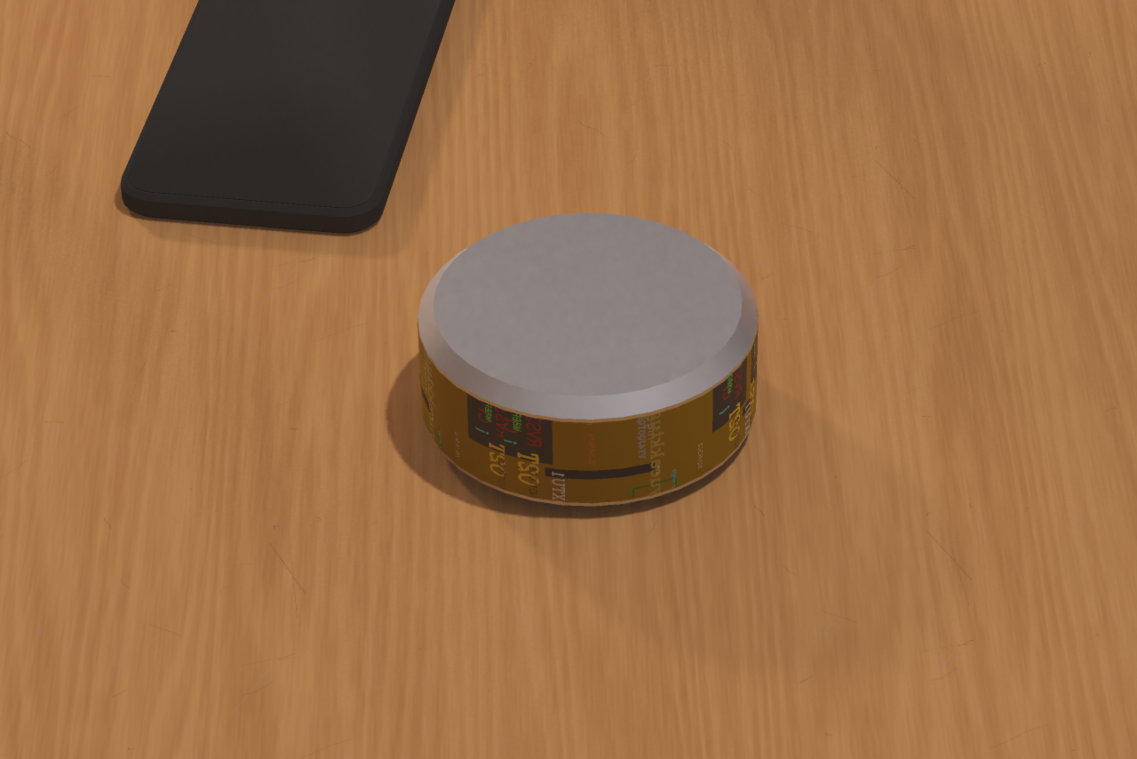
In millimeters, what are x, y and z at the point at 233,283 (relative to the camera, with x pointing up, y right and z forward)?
(26, -89, 1062)

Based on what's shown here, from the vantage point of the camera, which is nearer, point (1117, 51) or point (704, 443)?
point (704, 443)

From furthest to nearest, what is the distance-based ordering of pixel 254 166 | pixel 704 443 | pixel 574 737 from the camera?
1. pixel 254 166
2. pixel 704 443
3. pixel 574 737

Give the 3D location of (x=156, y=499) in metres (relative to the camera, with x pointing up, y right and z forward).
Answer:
(-0.030, -0.102, 0.990)

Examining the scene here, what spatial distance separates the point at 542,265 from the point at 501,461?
0.189 feet

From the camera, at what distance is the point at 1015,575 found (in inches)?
37.91

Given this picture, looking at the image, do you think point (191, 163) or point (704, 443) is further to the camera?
point (191, 163)

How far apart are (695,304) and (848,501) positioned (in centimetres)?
6.2

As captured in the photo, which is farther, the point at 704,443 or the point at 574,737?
the point at 704,443

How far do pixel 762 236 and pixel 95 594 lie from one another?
0.725 feet

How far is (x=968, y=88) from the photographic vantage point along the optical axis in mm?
1132

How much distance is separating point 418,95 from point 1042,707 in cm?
29.4

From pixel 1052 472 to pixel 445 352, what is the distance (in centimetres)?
15.4

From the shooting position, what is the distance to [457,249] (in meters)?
1.073

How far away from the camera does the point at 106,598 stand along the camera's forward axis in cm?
96.0

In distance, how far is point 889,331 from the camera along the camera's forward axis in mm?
1041

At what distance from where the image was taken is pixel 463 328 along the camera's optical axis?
986 millimetres

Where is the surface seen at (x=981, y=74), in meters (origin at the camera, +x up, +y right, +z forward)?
(0.087, 0.118, 1.138)

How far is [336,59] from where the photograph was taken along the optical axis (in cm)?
113.3

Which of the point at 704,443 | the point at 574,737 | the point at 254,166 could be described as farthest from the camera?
the point at 254,166

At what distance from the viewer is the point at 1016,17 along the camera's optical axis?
1162 mm

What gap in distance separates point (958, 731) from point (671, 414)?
109mm

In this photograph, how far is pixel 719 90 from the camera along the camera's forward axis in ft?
3.717
